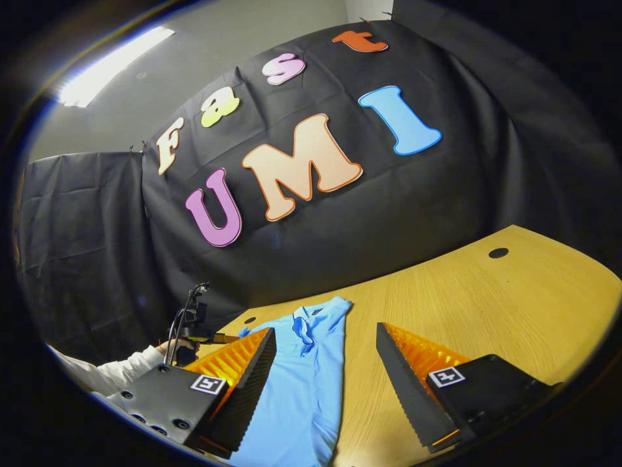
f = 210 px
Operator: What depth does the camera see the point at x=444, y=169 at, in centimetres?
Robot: It's about 50 cm away.
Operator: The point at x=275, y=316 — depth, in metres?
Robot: I'd say 0.67 m.
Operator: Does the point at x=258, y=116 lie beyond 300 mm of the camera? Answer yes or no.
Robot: yes
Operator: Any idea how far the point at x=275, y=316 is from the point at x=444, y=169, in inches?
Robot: Just about 30 in.
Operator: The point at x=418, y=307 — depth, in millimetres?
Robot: Somewhere near 366 mm.
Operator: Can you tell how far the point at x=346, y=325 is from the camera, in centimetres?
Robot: It's roughly 43 cm from the lens.
